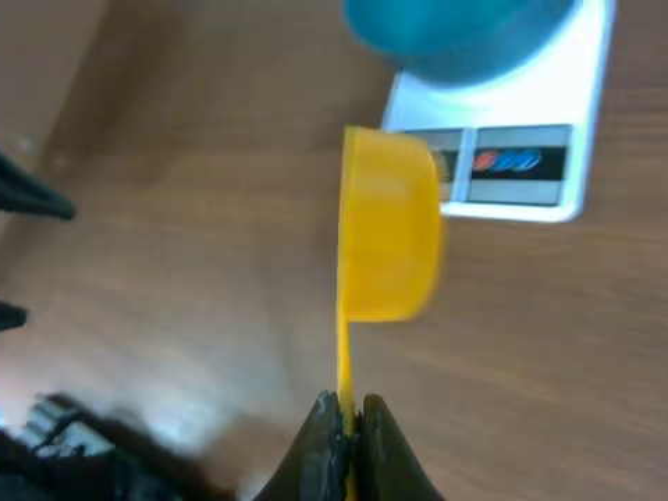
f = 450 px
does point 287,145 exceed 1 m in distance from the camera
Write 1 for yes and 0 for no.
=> 0
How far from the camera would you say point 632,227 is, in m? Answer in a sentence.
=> Seen from the camera, point 632,227 lies at a depth of 0.263 m.
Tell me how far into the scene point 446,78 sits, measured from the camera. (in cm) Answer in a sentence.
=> The camera sees point 446,78 at a depth of 29.4 cm.
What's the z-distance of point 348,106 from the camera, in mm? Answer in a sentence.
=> The distance between the lens and point 348,106 is 433 mm.
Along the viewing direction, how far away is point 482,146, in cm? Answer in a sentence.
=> Point 482,146 is at a depth of 31.5 cm.
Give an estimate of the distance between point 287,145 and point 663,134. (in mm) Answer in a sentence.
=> The Euclidean distance from point 287,145 to point 663,134 measures 321 mm.
